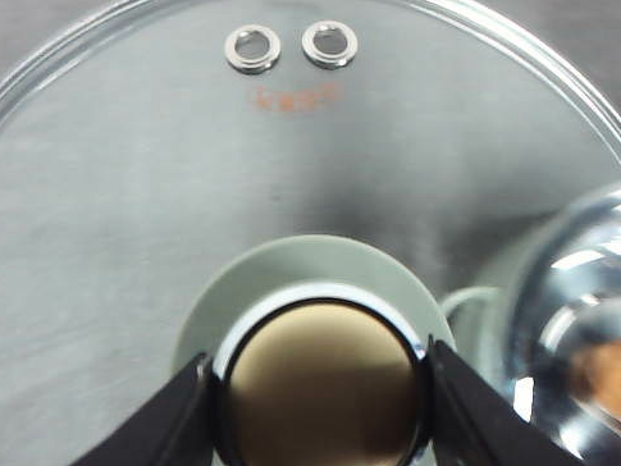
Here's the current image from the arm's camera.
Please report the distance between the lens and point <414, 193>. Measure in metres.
About 0.488 metres.
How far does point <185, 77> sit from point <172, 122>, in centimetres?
approx 4.5 centimetres
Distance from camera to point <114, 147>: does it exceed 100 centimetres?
no
